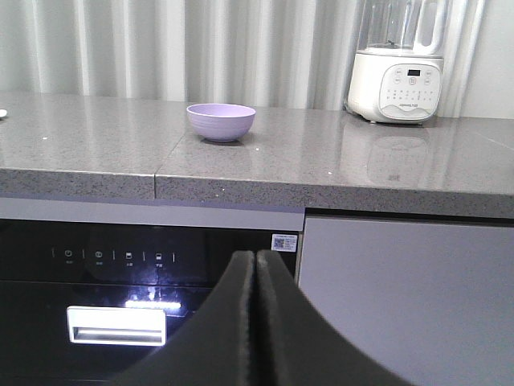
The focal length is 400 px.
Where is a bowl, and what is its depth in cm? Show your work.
Position in the image: (222, 121)
Opposite edges: (190, 123), (252, 123)
Span in pixels = 252 - 190 = 62 px
True span ~ 11.7 cm
Depth = focal length * true span / span in pixels = 400 * 11.7 / 62 = 75.5 cm
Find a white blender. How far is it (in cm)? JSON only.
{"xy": [401, 61], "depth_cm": 94.8}
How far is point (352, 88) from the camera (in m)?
1.087
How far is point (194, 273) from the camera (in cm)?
66.0
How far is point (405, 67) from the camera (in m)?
0.949
